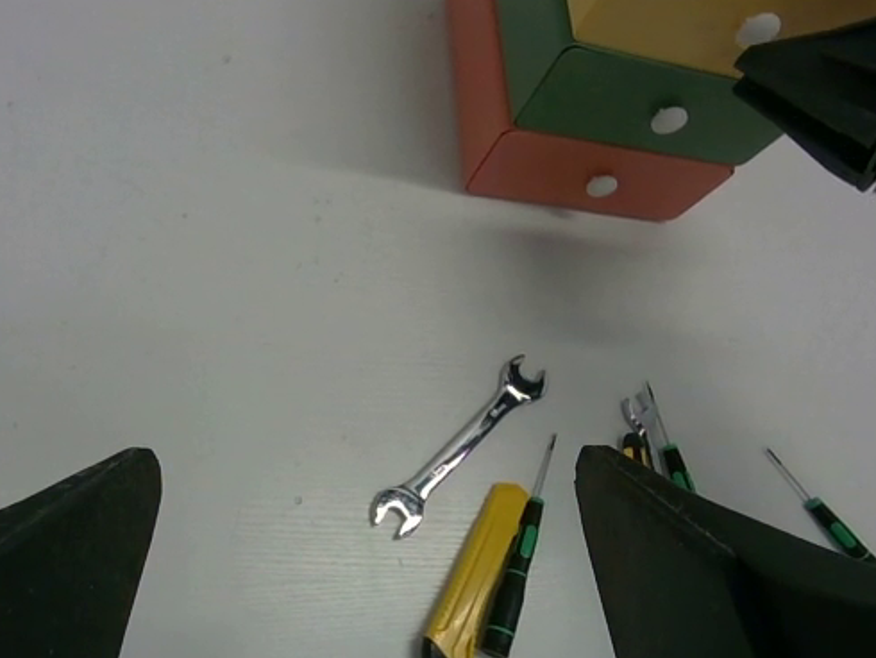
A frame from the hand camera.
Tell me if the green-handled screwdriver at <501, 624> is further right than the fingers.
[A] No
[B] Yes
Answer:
[B] Yes
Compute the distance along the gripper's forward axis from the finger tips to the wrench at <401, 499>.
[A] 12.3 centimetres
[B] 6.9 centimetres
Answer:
[A] 12.3 centimetres
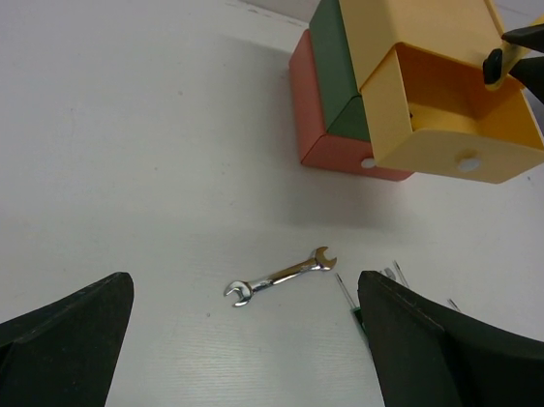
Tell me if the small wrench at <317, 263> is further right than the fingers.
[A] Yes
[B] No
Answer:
[A] Yes
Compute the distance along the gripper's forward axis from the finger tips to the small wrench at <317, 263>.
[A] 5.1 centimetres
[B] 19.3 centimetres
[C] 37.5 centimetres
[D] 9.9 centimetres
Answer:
[B] 19.3 centimetres
